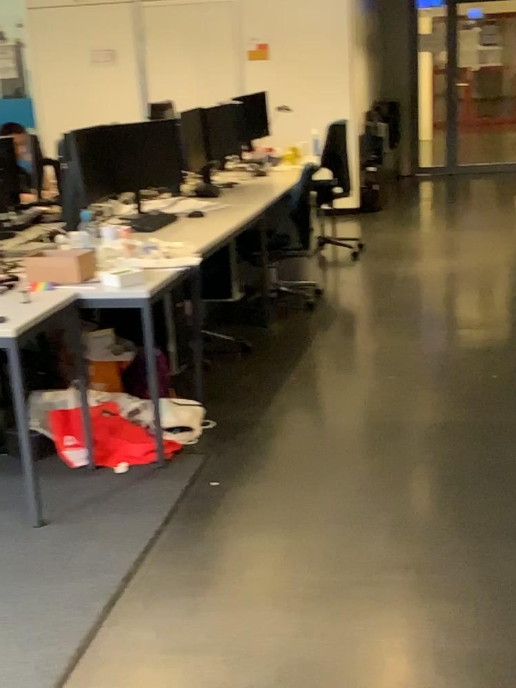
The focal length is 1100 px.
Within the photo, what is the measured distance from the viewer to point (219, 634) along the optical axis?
121 inches

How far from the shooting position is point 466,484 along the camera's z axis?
4.00 m

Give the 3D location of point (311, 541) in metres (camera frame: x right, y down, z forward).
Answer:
(0.18, 0.66, 3.61)

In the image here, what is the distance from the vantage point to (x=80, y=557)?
3.61 meters

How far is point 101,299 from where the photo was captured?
4236mm

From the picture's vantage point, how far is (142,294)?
171 inches

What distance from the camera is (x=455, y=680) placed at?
275 cm

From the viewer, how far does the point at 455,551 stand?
3.47 metres

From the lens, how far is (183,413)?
4746 mm

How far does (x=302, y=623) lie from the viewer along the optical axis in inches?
122

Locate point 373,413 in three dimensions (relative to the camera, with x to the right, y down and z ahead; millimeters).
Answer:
(515, 306, 4846)

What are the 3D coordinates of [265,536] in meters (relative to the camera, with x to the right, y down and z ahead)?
(0.03, 0.65, 3.67)
